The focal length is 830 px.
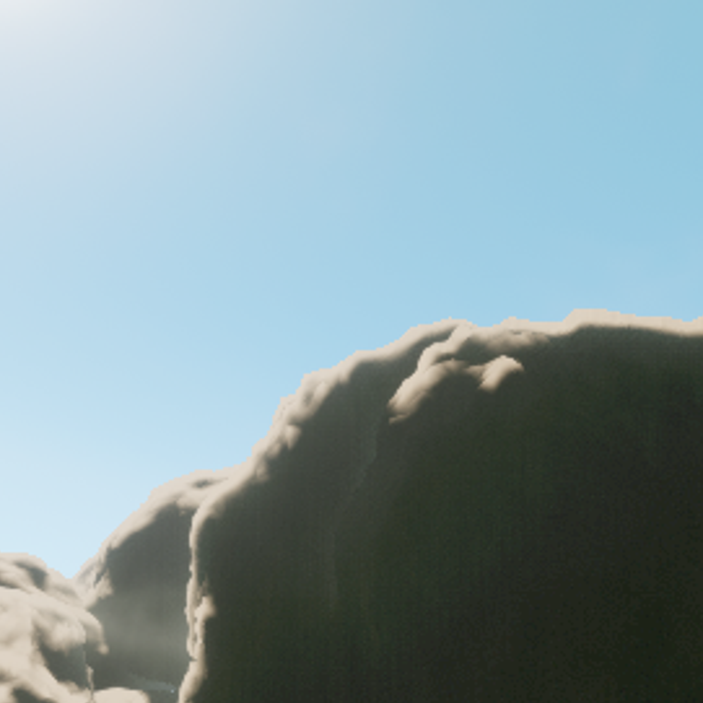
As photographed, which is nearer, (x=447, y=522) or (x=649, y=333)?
(x=447, y=522)

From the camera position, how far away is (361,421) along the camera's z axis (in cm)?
3518

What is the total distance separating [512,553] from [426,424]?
220 inches

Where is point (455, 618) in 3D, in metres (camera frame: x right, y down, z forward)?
(3.69, 10.21, 31.29)

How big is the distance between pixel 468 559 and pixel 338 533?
191 inches

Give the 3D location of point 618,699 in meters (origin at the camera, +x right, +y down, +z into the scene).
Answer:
(9.14, 12.39, 29.88)

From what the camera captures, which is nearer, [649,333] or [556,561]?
[556,561]

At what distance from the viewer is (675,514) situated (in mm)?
30681

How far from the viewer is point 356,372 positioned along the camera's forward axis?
35.3 meters

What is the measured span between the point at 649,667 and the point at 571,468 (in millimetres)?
7134

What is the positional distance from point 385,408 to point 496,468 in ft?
19.9

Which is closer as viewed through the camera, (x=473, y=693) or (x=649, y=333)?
(x=473, y=693)

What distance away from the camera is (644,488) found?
3117cm

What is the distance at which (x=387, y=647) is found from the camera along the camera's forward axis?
3242 cm

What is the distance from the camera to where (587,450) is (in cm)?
3124

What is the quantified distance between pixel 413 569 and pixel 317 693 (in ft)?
22.2

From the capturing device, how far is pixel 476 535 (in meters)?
30.6

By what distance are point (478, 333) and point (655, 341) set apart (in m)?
6.81

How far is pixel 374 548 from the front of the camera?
30956mm

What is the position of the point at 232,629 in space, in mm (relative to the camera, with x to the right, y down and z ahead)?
(-4998, 11527, 32815)

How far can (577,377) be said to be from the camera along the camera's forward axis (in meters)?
32.9
